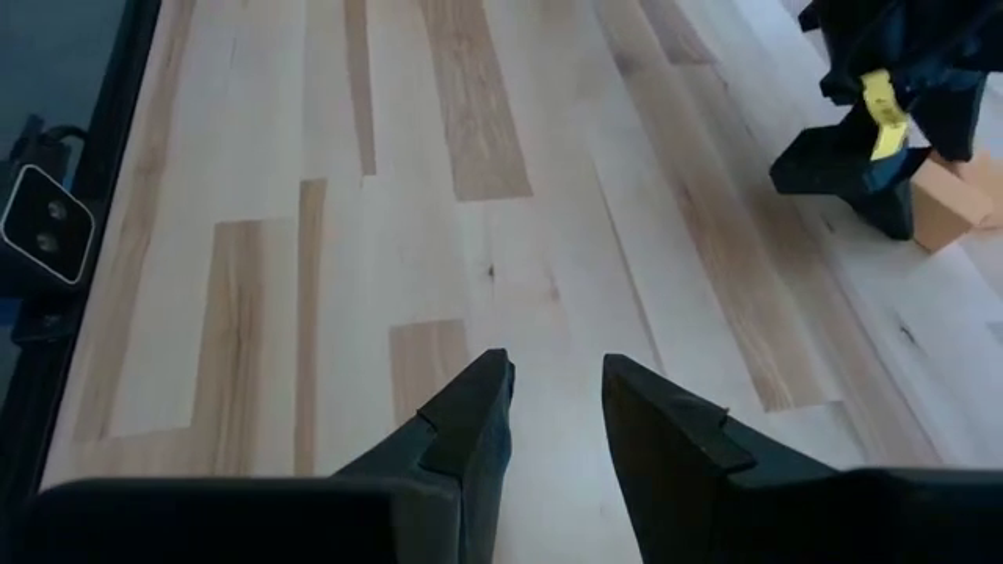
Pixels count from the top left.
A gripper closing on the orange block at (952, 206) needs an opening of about 0.037m.
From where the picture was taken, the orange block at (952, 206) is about 0.292m away.
